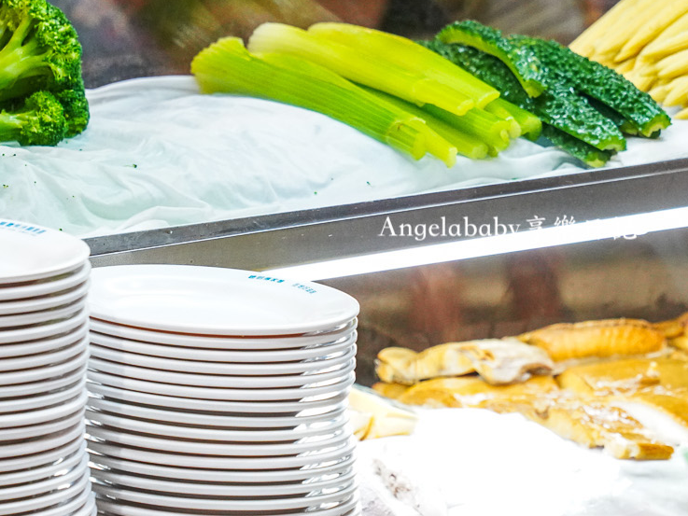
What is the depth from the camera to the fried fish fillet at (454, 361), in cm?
305.3
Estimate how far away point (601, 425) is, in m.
2.85
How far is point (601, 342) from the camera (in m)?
3.21
